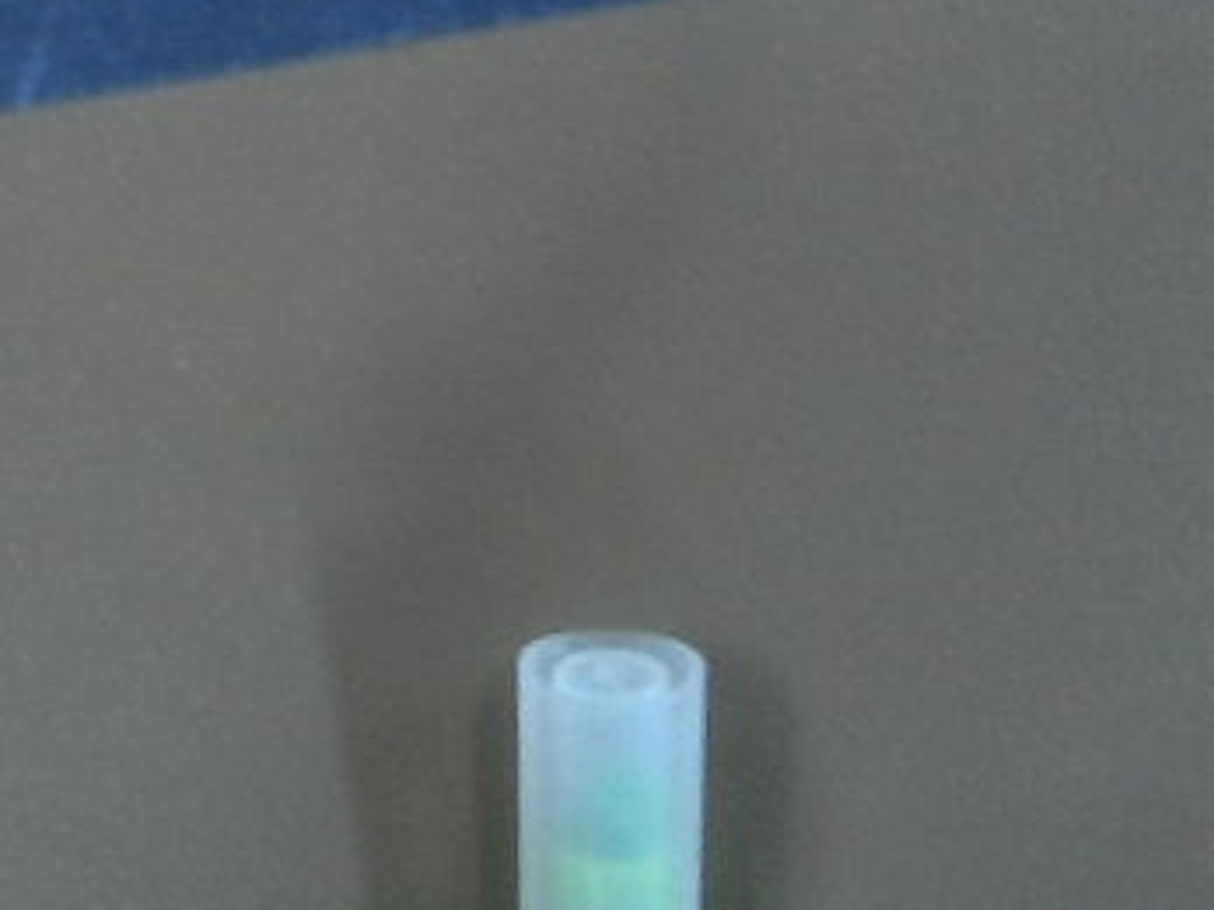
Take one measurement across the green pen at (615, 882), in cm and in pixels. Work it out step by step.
True size ≈ 1.5 cm
Edge pixels: (523, 882), (697, 882)
Size in the image = 697 − 523 = 174 px
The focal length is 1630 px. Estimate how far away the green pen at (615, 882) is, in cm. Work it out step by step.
Depth = focal length × true size ÷ size in the image = 1630 × 1.5 ÷ 174 = 14.1 cm
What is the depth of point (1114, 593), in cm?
14.6
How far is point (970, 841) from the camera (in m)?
0.150
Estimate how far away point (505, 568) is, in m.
0.145
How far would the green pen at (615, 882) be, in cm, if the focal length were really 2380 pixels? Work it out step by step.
Depth = focal length × true size ÷ size in the image = 2380 × 1.5 ÷ 174 = 20.5 cm
